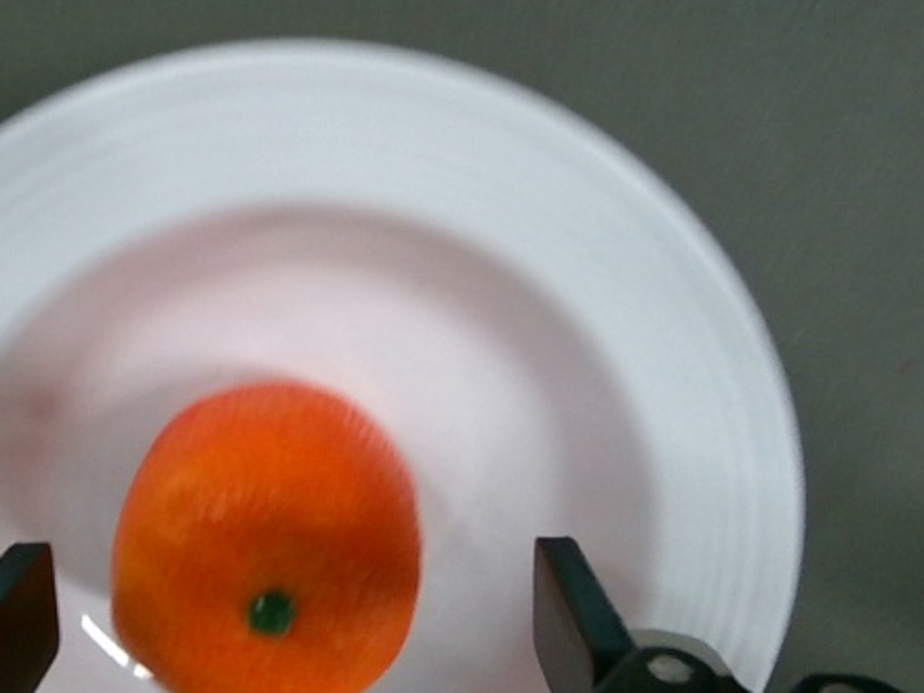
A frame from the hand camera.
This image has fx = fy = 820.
Q: Please find the distance between the orange at pixel [272, 555] and the gripper's fingertips. Answer in millimetres. Roughly is fine.
A: 17 millimetres
